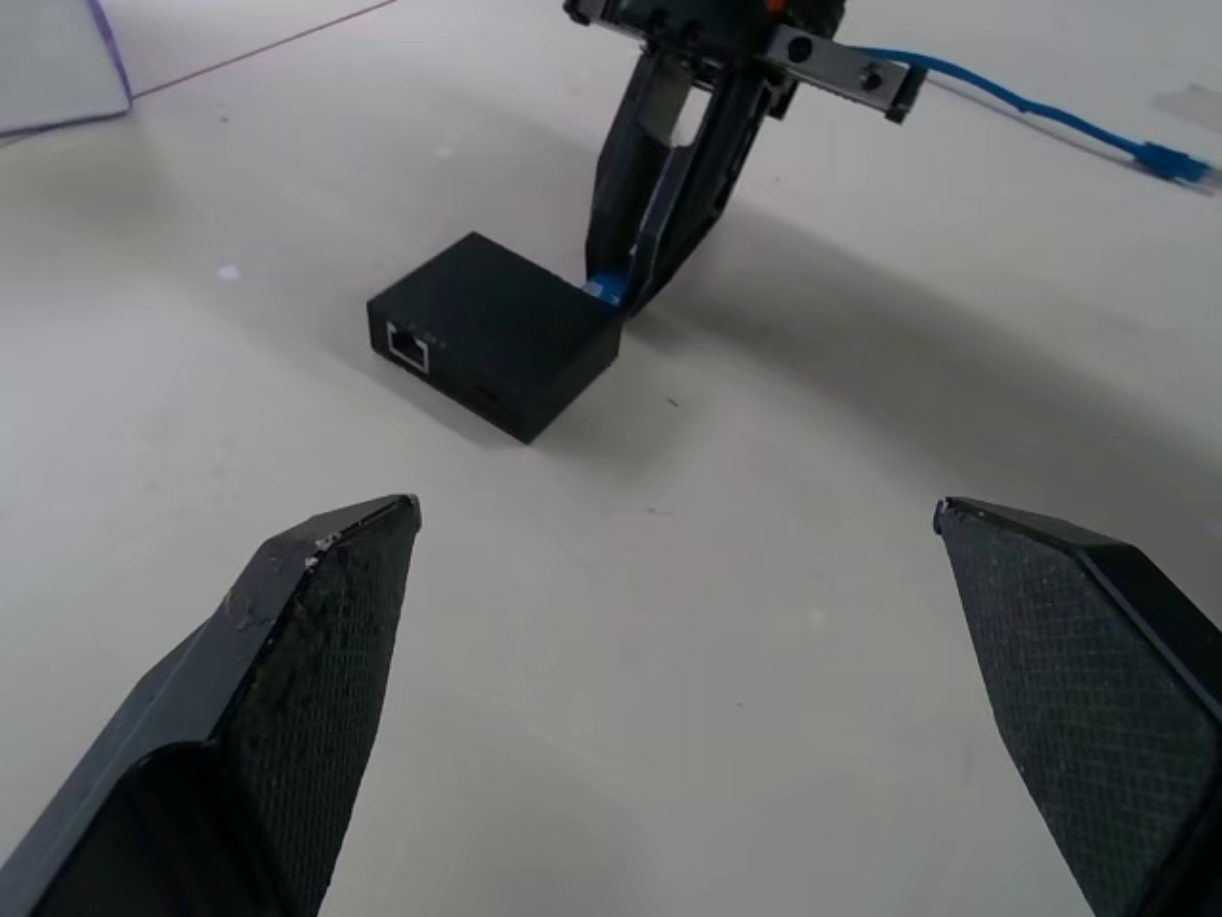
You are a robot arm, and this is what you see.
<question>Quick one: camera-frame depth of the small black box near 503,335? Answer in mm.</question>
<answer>197</answer>
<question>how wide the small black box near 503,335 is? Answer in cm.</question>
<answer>5.7</answer>
